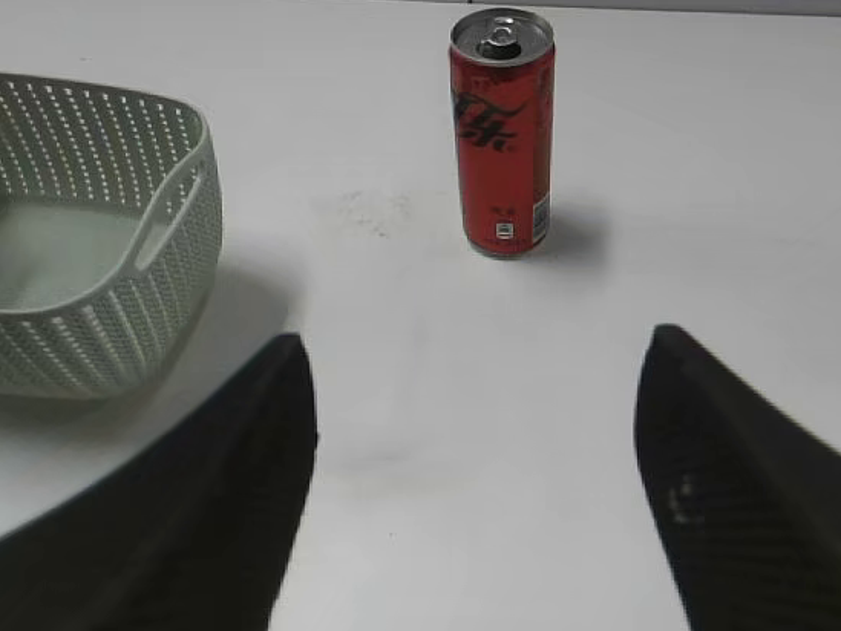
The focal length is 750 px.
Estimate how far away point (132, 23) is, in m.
0.67
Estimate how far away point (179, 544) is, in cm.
7.1
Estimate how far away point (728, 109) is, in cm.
54.4
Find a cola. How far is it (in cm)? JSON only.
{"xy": [500, 132], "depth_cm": 38.5}
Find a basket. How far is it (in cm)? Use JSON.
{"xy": [86, 294], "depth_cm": 29.7}
